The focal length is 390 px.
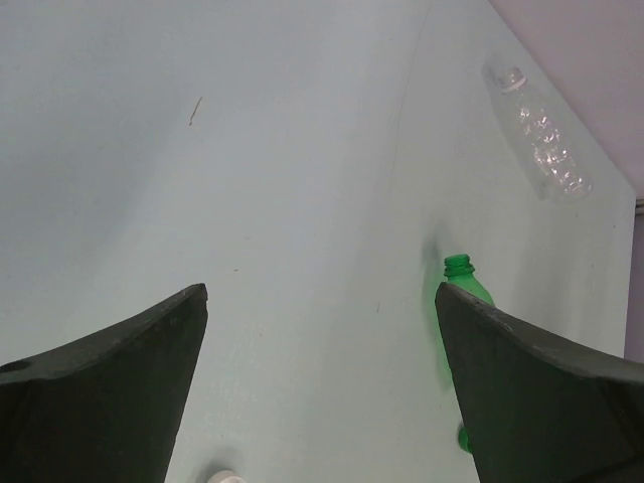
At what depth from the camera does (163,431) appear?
11.0 cm

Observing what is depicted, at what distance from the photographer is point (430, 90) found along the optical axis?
1.501 ft

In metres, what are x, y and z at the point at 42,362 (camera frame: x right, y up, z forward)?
(-0.056, -0.023, 0.077)

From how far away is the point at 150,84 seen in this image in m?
0.28

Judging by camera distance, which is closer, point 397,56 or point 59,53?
point 59,53

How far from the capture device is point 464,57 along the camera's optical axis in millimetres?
502

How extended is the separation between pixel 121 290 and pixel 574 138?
28.82 inches

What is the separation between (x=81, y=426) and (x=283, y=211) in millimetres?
269

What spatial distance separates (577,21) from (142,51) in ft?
1.91

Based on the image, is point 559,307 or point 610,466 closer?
point 610,466

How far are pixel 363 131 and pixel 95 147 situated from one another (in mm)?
239

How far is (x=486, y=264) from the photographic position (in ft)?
1.64

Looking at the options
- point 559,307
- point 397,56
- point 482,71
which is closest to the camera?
point 397,56

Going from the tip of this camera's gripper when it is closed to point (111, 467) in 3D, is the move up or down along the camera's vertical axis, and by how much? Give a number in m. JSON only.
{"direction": "down", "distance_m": 0.030}

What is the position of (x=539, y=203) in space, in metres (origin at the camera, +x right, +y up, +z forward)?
(0.324, 0.062, 0.590)

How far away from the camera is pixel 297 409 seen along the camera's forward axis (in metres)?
0.33

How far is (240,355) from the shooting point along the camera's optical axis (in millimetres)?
304

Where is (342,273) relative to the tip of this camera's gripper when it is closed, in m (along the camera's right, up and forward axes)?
(0.018, -0.009, 0.217)

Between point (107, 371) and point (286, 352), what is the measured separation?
0.833ft

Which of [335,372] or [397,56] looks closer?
[335,372]

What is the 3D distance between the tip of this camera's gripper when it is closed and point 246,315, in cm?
17.4

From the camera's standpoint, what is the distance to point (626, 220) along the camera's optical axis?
31.07 inches

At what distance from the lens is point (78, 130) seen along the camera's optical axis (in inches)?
9.85

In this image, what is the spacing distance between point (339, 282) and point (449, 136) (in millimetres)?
240

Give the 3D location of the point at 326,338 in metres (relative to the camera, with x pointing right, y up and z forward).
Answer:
(0.001, -0.084, 0.351)

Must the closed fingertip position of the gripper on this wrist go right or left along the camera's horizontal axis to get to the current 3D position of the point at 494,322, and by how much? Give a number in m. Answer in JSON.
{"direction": "right", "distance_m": 0.047}

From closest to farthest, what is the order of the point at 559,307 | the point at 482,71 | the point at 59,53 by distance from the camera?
the point at 59,53, the point at 482,71, the point at 559,307
